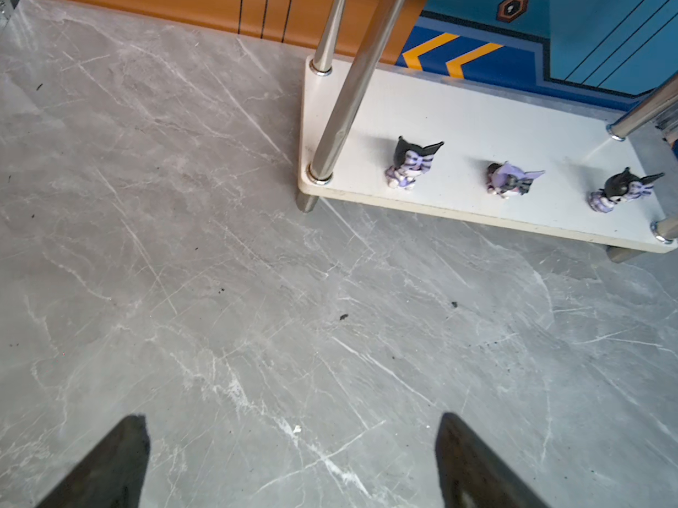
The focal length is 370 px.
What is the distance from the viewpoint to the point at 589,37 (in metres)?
0.652

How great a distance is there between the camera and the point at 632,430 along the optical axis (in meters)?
0.487

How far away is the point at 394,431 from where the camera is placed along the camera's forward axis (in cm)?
39.4

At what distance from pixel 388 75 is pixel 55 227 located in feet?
1.453

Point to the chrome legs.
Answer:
[352, 89]

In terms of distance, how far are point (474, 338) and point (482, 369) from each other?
1.28 inches

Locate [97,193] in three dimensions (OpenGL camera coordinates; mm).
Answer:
(-271, 63, -379)

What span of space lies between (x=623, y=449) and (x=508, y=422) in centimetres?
14.0

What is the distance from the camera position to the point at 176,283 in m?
0.374

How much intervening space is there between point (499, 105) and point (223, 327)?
0.472 meters

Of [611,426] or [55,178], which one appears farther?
[611,426]

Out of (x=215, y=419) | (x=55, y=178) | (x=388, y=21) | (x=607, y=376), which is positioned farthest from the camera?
(x=607, y=376)

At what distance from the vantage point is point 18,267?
0.328 m

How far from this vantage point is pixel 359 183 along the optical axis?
415 millimetres

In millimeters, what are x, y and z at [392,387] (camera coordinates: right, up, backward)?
(52, -129, -410)

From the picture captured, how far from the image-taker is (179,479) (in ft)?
1.040

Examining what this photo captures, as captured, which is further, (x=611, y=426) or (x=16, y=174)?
(x=611, y=426)

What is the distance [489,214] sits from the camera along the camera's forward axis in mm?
459
